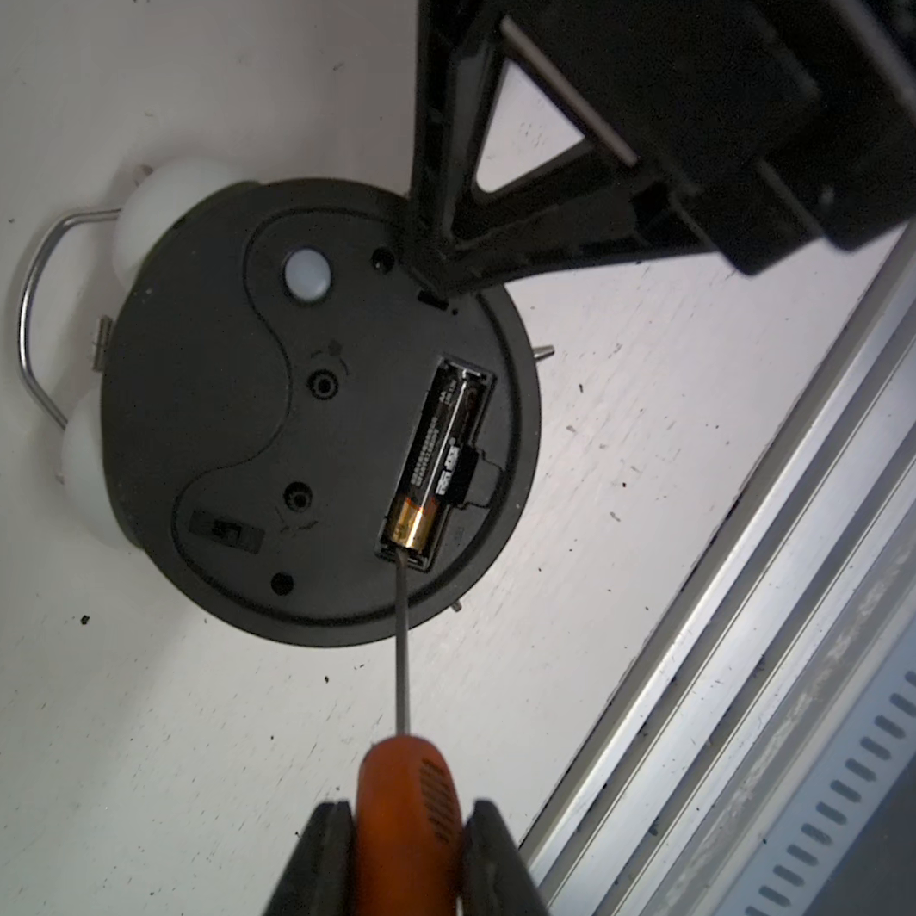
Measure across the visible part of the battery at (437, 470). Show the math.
Real span: about 5.1 cm
Endpoints: (410, 553), (471, 368)
Span in the image = sqrt((471 - 410)^2 + (553 - 368)^2) = 195 px
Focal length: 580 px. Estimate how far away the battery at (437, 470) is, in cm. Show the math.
Depth = focal length * real span / span in the image = 580 * 5.1 / 195 = 15.2 cm
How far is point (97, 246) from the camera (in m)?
0.191
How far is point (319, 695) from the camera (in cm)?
22.6
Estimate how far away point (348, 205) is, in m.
0.146
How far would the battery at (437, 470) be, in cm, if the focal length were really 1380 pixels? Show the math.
Depth = focal length * real span / span in the image = 1380 * 5.1 / 195 = 36.1 cm
